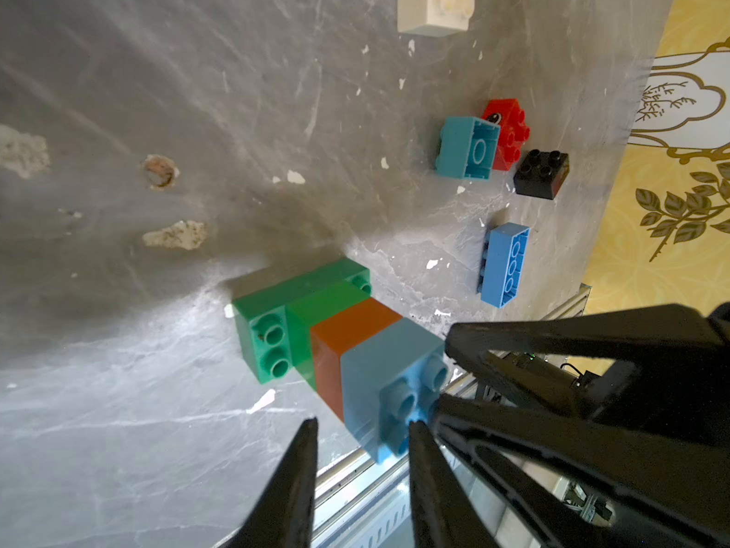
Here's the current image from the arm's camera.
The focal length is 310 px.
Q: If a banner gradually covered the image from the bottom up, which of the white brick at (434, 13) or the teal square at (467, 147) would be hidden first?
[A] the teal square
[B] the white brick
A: [A] the teal square
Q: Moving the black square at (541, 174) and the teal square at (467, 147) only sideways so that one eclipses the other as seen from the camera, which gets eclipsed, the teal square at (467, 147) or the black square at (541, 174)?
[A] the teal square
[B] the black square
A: [B] the black square
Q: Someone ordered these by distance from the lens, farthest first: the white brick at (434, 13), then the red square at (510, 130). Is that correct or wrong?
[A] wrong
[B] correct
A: [A] wrong
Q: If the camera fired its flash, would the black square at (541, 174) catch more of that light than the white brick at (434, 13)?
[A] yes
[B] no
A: [B] no
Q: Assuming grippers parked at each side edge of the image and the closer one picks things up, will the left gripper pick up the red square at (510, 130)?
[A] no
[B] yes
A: [A] no
